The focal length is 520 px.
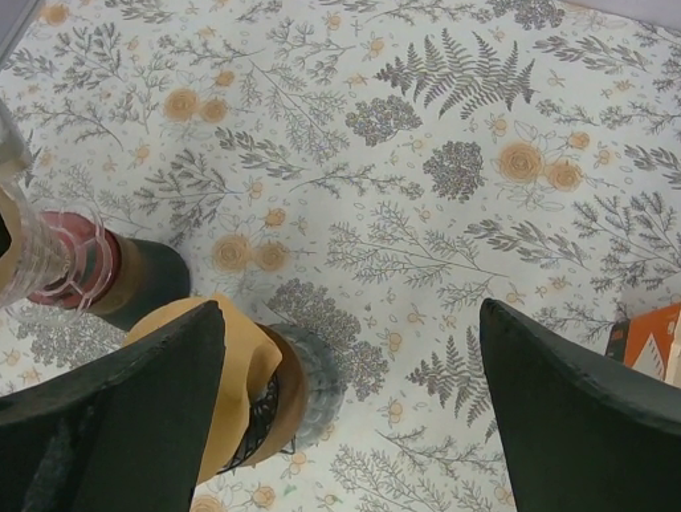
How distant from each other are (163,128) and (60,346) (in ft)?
0.811

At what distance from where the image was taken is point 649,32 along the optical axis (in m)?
0.486

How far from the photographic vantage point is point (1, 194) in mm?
284

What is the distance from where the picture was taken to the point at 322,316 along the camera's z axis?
0.479m

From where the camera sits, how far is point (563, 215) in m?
0.460

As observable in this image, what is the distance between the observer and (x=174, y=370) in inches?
4.30

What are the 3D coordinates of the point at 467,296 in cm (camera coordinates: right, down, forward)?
(11.2, 3.6, 45.9)

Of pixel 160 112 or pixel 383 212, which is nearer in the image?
pixel 383 212

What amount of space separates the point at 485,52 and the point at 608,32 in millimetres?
120

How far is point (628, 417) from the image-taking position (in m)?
0.068

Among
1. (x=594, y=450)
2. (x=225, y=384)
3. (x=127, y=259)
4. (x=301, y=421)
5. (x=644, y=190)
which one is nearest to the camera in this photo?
(x=594, y=450)

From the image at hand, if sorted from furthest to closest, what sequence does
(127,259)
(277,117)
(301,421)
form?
1. (277,117)
2. (127,259)
3. (301,421)

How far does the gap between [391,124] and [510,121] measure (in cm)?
11.5

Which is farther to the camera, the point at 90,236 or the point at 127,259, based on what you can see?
the point at 127,259

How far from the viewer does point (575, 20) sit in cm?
50.3

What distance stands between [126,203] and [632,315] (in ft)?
1.626

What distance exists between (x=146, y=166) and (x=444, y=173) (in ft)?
1.020

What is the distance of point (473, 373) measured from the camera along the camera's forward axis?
17.43 inches

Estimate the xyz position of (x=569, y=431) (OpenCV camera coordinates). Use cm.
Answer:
(3.9, 3.0, 8.7)

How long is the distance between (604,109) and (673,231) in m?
0.129

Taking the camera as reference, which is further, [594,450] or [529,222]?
[529,222]

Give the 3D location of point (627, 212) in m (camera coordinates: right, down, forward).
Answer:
(0.255, -0.038, 0.451)

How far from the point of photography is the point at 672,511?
2.36 inches
